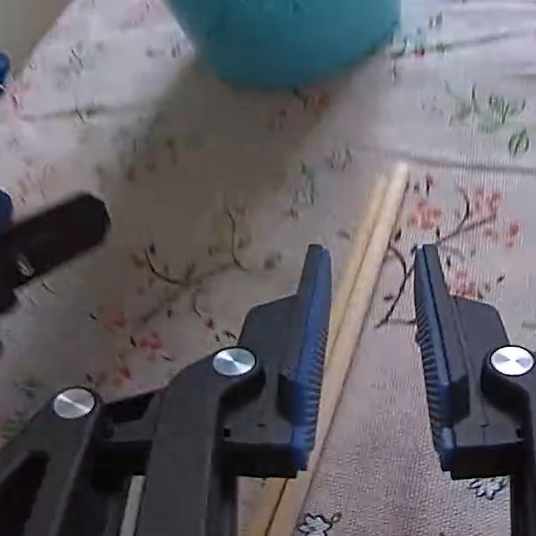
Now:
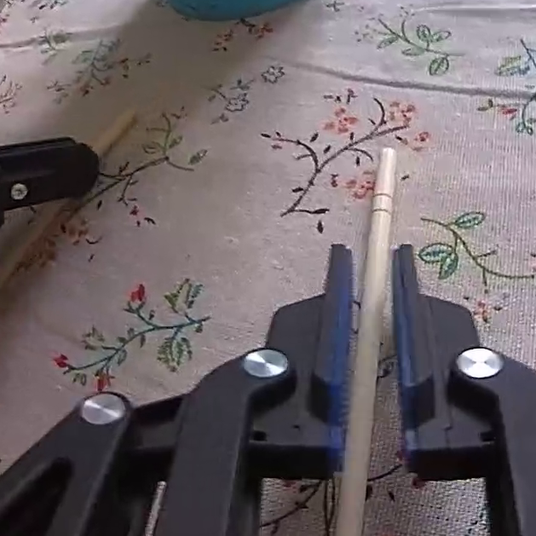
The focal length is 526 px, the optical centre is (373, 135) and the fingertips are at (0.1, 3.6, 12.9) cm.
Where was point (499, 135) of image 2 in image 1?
out of view
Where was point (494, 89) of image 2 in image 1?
out of view
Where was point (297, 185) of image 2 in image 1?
[388, 292]
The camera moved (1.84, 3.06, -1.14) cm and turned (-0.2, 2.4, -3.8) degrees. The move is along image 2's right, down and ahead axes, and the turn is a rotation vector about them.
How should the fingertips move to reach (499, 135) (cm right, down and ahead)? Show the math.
Match in image 1: out of view, so can't triangulate
Estimated depth ≈ 16.3 cm
Right of the camera = (x - centre x) × depth / focal length = (499 - 373) × 16.3 / 526 = 3.9 cm
Down from the camera = (y - centre y) × depth / focal length = (135 - 135) × 16.3 / 526 = 0.0 cm
Offset = (right, down, depth) - fingertips = (3.9, 0.0, 16.3) - (0.1, 3.6, 12.9) = (3.8, -3.6, 3.4) cm
Between the fingers? no
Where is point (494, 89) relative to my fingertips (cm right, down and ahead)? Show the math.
Match in image 1: out of view, so can't triangulate
Estimated depth ≈ 17.6 cm
Right of the camera = (x - centre x) × depth / focal length = (494 - 373) × 17.6 / 526 = 4.0 cm
Down from the camera = (y - centre y) × depth / focal length = (89 - 135) × 17.6 / 526 = -1.5 cm
Offset = (right, down, depth) - fingertips = (4.0, -1.5, 17.6) - (0.1, 3.6, 12.9) = (3.9, -5.1, 4.7) cm
Between the fingers? no
